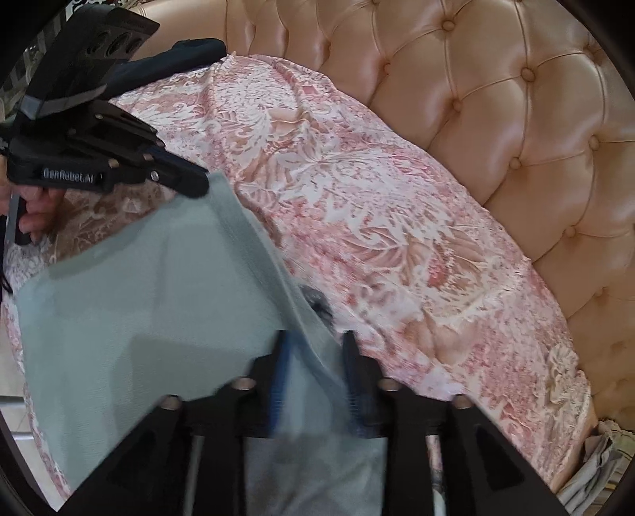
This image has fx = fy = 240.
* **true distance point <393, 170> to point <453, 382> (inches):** 7.9
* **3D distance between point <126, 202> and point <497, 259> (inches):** 13.6
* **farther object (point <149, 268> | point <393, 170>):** point <393, 170>
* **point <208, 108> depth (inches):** 8.1
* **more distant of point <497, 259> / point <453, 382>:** point <497, 259>
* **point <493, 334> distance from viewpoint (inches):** 6.1
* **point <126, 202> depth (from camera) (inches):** 5.6
